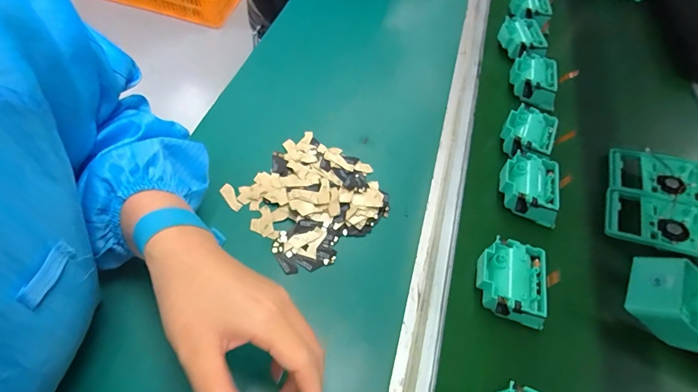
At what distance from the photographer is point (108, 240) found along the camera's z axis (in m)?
0.303

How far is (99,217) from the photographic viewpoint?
0.290 meters

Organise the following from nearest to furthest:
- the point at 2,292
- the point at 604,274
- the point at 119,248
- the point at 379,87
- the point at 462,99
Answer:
the point at 2,292
the point at 119,248
the point at 604,274
the point at 462,99
the point at 379,87

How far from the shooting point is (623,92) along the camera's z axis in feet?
2.560

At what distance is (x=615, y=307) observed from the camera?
43.0 centimetres

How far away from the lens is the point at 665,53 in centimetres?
80.2

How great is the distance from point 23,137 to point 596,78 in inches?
37.12

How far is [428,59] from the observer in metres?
0.722

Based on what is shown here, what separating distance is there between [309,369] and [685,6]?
1149 millimetres

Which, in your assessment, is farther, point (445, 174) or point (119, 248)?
point (445, 174)

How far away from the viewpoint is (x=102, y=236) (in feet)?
0.976

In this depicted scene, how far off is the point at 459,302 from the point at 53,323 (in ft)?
1.170

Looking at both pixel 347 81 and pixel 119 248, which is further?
pixel 347 81

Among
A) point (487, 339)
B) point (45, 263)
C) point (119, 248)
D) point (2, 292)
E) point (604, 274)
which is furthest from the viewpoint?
point (604, 274)

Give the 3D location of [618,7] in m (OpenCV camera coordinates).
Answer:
(0.619, -0.433, 0.869)

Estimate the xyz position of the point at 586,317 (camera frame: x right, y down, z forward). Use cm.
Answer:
(26.3, 13.4, 42.0)

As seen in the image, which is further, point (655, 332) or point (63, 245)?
point (655, 332)

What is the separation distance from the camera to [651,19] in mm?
854

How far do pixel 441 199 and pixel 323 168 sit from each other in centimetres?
15.0

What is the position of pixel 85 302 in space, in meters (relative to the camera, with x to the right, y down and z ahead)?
(-0.184, 0.075, 0.264)

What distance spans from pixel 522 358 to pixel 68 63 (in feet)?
1.512

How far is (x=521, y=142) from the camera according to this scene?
1.638 feet

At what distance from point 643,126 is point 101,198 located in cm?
89.0
